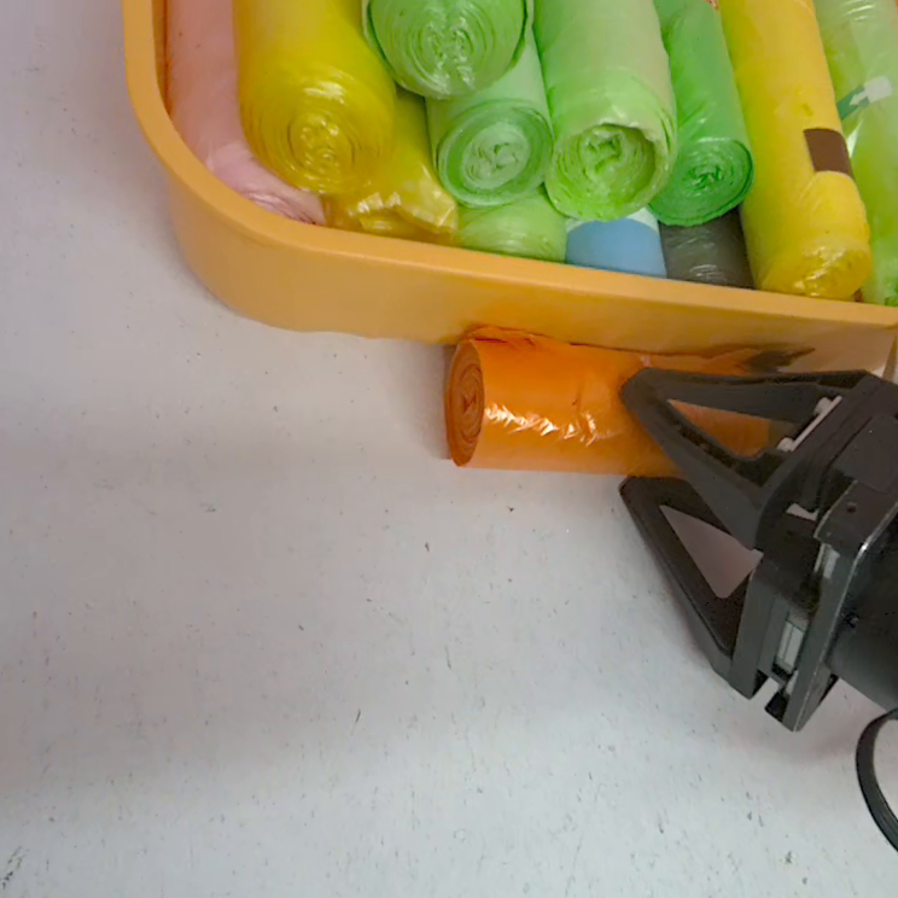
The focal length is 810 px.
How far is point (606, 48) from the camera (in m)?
0.266
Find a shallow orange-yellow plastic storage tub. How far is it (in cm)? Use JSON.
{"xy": [302, 277], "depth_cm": 23.6}
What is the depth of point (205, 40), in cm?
25.3
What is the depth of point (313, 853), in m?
0.233
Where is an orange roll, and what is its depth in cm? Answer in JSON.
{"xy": [535, 412], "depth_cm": 27.3}
